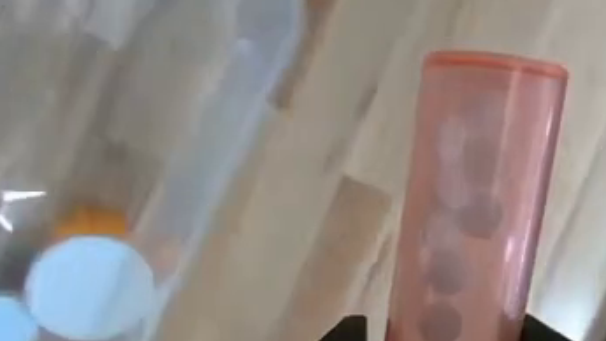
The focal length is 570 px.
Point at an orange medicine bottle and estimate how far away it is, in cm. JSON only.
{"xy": [469, 241], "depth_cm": 8.6}
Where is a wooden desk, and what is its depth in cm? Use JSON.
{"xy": [554, 30], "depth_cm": 37.0}
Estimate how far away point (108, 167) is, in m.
0.277
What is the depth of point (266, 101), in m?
0.302
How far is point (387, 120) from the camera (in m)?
0.335
